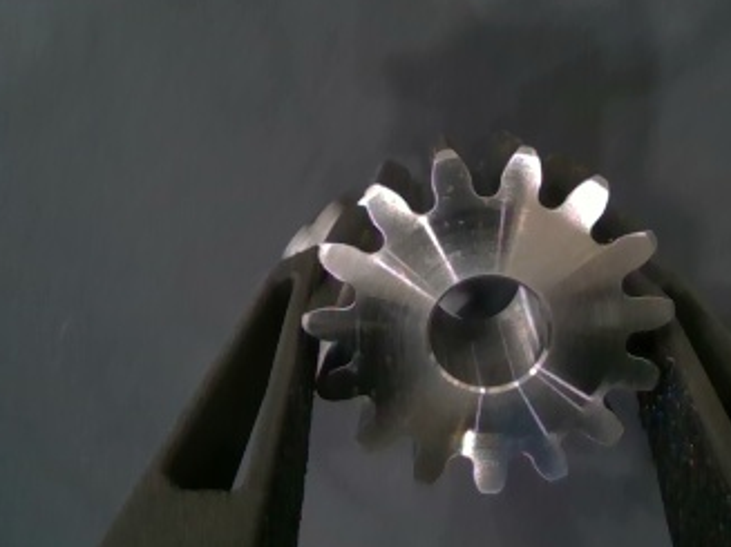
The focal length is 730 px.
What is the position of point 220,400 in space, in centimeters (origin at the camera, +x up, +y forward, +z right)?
(-1.5, 8.7, -1.7)

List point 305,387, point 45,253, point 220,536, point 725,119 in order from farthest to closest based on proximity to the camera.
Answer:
point 45,253 → point 725,119 → point 305,387 → point 220,536

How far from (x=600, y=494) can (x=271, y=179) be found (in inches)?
4.92

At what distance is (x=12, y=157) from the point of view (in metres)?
0.200

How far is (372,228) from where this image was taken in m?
0.104

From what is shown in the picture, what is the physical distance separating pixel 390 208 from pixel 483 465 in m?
0.038

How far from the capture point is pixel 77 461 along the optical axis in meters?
0.223

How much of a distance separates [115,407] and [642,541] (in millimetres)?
158

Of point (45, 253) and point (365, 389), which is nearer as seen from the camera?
point (365, 389)

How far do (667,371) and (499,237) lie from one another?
2.8cm

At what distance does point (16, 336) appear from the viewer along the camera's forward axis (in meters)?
0.215

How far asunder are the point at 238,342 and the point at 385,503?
0.132 meters

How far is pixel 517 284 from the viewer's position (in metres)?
0.099

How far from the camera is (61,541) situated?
0.232 meters

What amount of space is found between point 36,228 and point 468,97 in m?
0.122

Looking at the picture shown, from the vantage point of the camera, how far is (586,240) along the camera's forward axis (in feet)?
0.312

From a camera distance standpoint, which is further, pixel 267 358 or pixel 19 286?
pixel 19 286

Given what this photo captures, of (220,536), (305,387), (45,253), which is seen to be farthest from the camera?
(45,253)

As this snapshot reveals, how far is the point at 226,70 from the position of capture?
0.184 m

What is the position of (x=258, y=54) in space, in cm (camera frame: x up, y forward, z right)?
(5.4, 18.2, -2.6)

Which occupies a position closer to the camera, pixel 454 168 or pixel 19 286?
pixel 454 168

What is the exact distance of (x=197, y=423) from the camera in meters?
0.084

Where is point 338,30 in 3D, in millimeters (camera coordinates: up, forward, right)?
(58, 177, -6)
